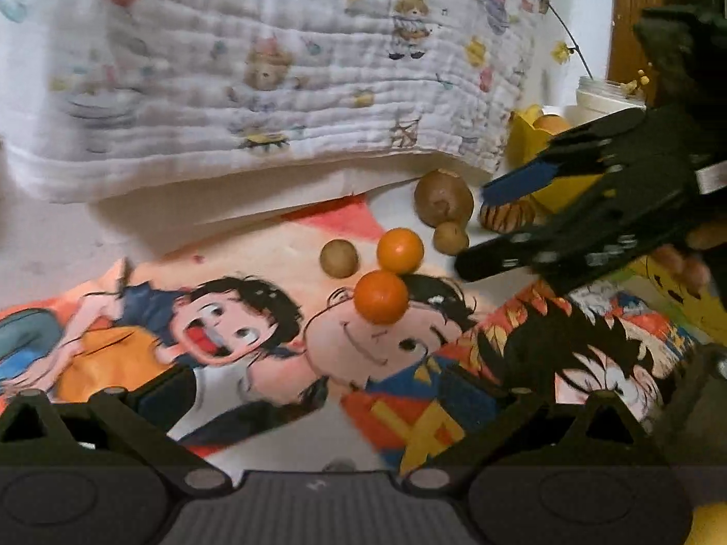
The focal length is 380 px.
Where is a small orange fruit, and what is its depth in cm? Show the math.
Location: (381, 292)
Opposite edges: (353, 297), (408, 297)
Apparent size = 408 - 353 = 55 px
Real size ≈ 3.3 cm
Depth = focal length × real size / apparent size = 380 × 3.3 / 55 = 22.8 cm
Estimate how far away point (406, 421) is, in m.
0.17
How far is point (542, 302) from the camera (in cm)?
24.4
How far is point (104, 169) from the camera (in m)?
0.15
